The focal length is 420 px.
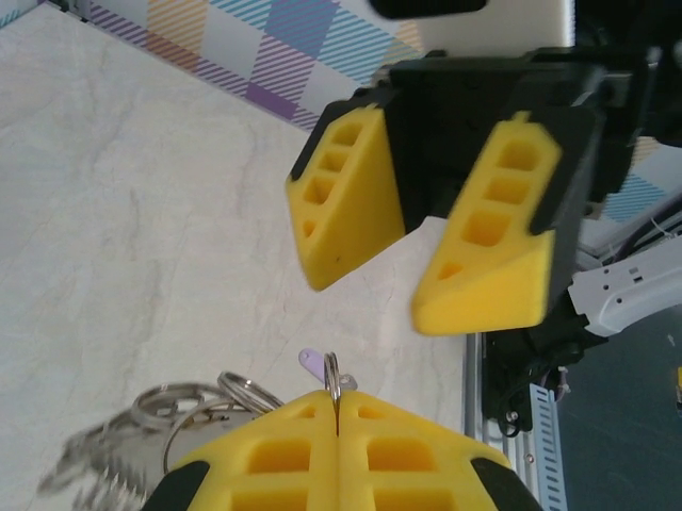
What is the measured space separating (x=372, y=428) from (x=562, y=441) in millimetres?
590

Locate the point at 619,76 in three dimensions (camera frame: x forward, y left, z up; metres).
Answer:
(0.122, -0.084, 0.053)

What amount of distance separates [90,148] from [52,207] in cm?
9.3

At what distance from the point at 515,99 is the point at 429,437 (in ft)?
0.319

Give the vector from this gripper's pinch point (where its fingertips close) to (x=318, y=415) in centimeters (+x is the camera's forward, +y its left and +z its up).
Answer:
(-1.4, 0.4, 0.5)

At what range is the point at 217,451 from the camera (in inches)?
2.61

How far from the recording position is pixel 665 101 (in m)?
0.183

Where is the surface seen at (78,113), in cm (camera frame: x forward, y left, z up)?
(51.0, 31.6, 17.7)

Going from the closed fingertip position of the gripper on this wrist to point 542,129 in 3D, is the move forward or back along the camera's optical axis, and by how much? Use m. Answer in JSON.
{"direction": "forward", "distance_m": 0.018}

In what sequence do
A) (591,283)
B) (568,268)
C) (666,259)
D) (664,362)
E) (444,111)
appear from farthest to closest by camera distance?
(664,362)
(591,283)
(666,259)
(444,111)
(568,268)

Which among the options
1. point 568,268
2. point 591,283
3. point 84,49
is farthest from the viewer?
point 84,49

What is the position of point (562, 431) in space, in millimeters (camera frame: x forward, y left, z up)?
(549, -301, -232)

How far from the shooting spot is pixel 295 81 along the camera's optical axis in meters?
0.679

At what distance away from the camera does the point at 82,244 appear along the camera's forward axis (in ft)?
1.411

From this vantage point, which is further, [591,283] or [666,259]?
[591,283]

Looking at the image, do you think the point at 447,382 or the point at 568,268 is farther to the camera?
the point at 447,382

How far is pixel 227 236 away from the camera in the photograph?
50.3 centimetres

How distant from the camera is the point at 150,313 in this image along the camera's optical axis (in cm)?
42.1

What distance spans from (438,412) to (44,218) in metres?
0.482

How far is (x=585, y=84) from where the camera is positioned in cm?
11.2

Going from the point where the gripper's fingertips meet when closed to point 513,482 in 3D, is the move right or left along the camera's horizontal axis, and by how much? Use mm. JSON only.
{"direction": "right", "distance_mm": 24}

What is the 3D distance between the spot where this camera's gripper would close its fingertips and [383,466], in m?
0.022

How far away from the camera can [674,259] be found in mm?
399

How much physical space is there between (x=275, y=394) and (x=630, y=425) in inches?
20.97

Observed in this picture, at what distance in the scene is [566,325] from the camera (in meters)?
0.454

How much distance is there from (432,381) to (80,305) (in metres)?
0.395

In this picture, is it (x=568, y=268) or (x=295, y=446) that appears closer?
(x=295, y=446)
